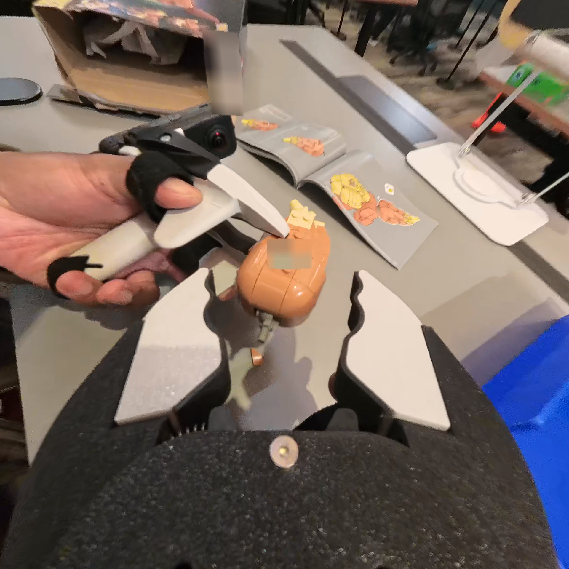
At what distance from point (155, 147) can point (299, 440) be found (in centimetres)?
17.1

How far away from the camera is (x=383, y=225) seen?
1.071 feet

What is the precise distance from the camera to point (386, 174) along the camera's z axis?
1.205 feet

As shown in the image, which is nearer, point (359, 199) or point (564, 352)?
point (564, 352)

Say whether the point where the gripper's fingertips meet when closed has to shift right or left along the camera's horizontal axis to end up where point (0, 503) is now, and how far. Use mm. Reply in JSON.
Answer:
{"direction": "left", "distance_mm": 187}

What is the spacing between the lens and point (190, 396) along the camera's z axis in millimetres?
64

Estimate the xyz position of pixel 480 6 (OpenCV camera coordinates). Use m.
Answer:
(2.792, -3.955, 3.395)

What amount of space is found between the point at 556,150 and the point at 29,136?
1977 mm

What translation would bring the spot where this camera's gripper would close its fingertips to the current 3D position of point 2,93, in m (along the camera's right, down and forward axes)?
(-0.381, -0.250, 0.178)

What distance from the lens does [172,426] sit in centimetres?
6.1

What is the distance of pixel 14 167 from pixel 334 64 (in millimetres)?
704

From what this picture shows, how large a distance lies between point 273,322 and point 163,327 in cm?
5.9

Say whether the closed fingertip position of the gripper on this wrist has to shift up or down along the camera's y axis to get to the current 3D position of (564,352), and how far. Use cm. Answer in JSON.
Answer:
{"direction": "down", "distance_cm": 6.3}

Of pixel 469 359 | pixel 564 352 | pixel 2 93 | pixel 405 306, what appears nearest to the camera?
pixel 405 306

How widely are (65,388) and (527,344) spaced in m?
0.466

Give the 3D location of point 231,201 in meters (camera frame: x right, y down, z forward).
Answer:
(-0.029, -0.046, 0.132)

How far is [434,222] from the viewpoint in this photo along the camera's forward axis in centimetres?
35.6

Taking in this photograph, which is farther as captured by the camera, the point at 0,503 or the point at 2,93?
the point at 2,93

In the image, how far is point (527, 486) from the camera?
0.049 m

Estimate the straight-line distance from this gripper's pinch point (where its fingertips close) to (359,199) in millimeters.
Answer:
235

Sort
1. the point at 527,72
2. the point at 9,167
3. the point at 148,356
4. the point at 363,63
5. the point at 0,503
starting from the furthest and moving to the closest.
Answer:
1. the point at 527,72
2. the point at 363,63
3. the point at 0,503
4. the point at 9,167
5. the point at 148,356

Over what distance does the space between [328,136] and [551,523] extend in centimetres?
48.5

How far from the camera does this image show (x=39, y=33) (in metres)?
0.419

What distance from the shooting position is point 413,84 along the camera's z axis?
2815 millimetres

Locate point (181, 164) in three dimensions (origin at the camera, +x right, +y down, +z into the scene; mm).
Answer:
(-60, -70, 139)

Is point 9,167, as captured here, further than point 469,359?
No

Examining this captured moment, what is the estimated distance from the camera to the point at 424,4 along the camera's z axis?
2643 millimetres
